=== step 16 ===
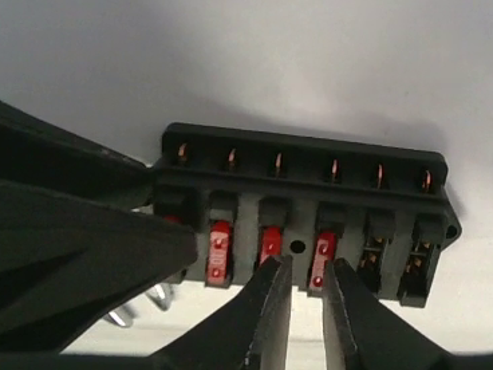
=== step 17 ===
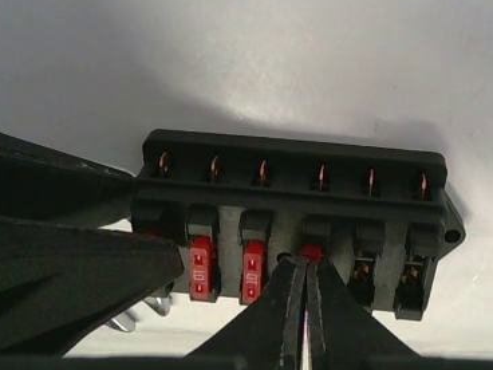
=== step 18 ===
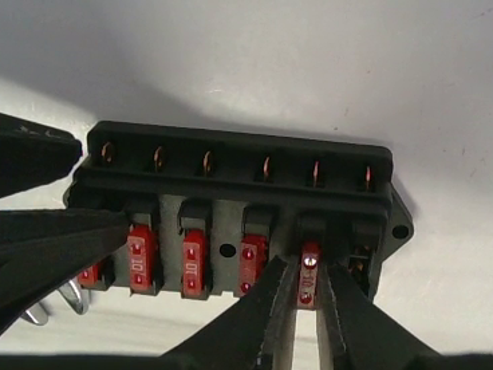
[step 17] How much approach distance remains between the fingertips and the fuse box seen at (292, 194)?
18 mm from the fingertips.
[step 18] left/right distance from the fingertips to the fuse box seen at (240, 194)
Something like 16 mm left.
